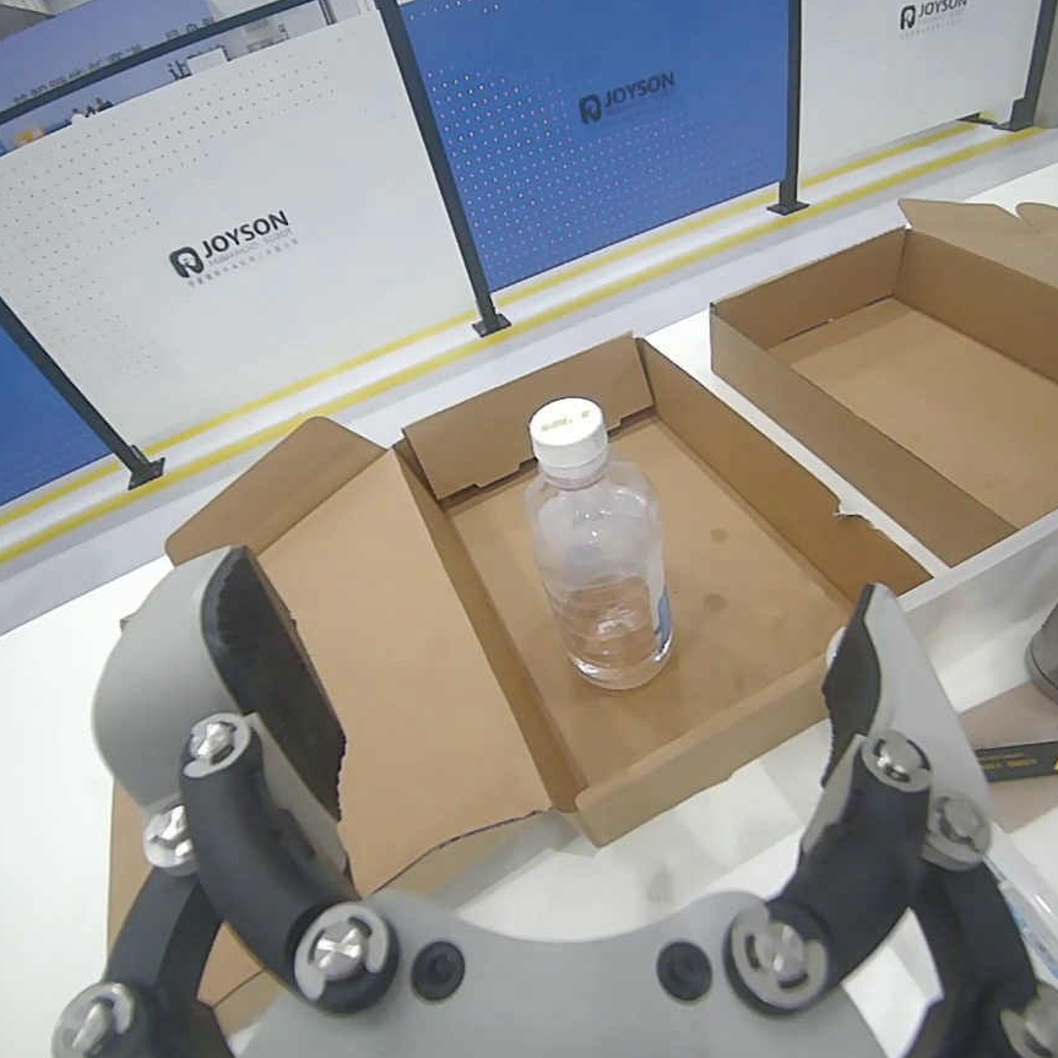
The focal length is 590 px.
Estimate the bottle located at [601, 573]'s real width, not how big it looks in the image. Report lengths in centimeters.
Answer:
The span of the bottle located at [601, 573] from edge to edge is 6.1 centimeters.
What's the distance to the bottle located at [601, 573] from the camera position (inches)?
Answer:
The z-distance from the camera to the bottle located at [601, 573] is 10.5 inches.
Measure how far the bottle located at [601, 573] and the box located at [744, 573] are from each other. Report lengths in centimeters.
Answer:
The straight-line distance between the bottle located at [601, 573] and the box located at [744, 573] is 16.0 centimeters.
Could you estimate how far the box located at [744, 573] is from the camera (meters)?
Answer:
Relative to the camera, the box located at [744, 573] sits at a depth of 0.390 meters.
